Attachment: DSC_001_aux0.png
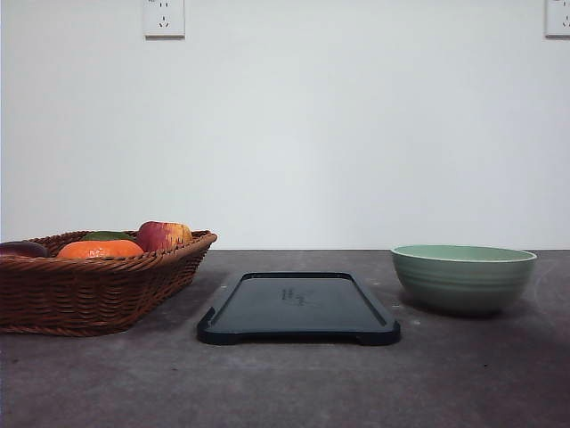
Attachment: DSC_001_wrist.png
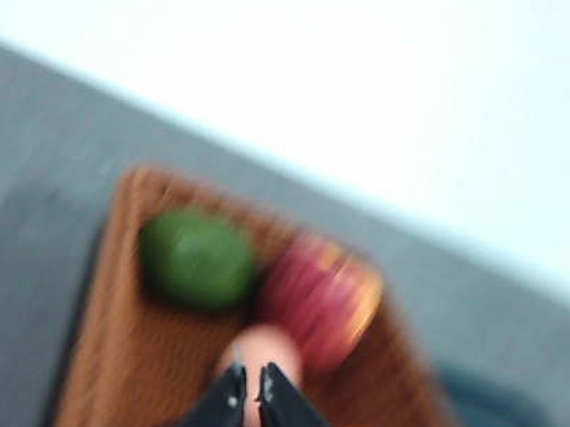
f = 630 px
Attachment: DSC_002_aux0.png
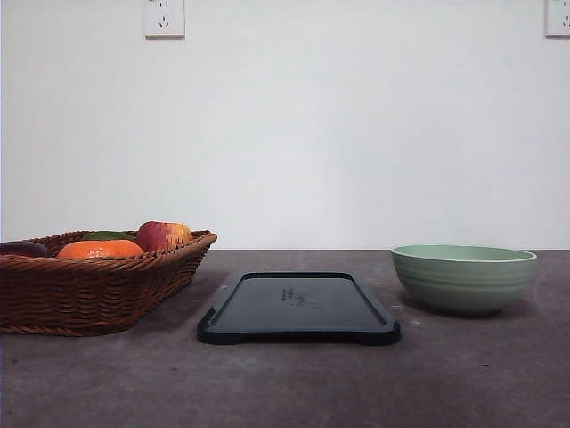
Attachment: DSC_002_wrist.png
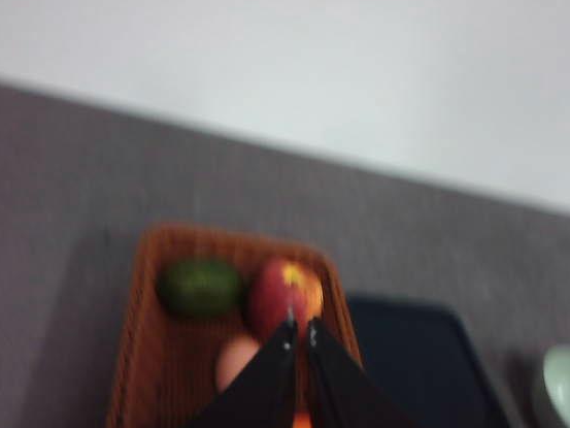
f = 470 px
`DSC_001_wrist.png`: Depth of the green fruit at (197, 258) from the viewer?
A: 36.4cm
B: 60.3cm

A: 36.4cm

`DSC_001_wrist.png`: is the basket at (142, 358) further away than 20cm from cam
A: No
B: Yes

B: Yes

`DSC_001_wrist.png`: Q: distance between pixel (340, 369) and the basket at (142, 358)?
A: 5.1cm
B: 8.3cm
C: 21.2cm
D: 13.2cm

D: 13.2cm

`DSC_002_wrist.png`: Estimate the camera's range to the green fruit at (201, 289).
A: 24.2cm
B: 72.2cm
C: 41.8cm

C: 41.8cm

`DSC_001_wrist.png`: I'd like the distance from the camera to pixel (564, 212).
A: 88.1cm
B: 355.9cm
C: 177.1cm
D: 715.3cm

A: 88.1cm

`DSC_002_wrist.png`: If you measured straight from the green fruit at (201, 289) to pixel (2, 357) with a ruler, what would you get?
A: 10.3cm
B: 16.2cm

B: 16.2cm

